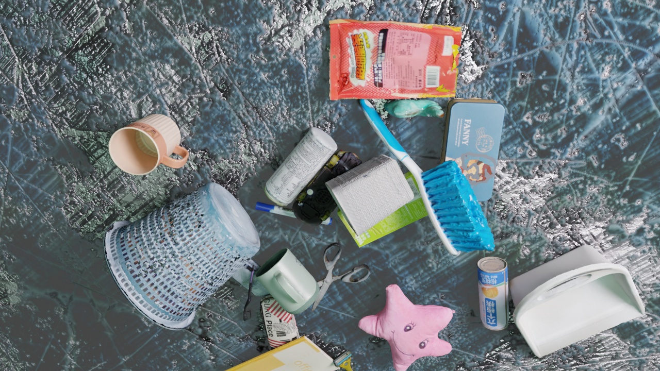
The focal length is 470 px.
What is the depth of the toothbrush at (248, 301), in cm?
93.9
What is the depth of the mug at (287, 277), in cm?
89.1
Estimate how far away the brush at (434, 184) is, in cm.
77.5
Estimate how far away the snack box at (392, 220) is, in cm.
86.7
